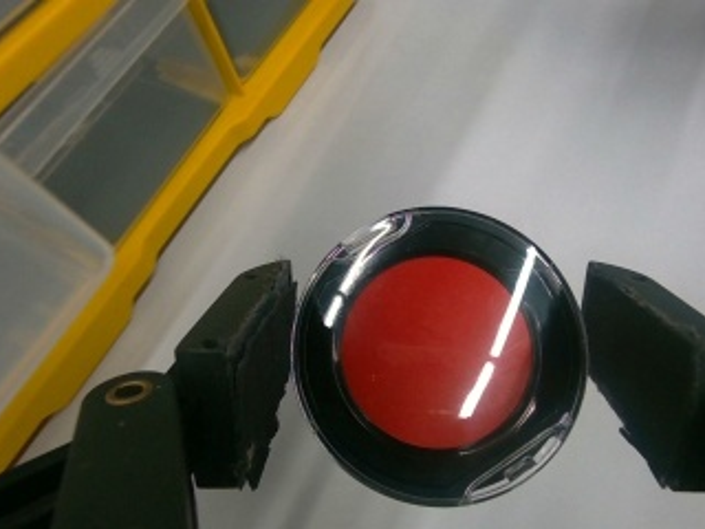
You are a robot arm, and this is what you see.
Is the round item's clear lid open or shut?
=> The clear lid looks shut.
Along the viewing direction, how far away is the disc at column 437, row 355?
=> 3 inches.
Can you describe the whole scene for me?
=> Two dark gripper fingers are on either side of a round black case with a clear lid and a red center. Below is a plain, pale grey-white surface. In the upper left is part of a yellow-framed organizer with clear or translucent compartments.
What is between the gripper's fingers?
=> A round black case with a red center
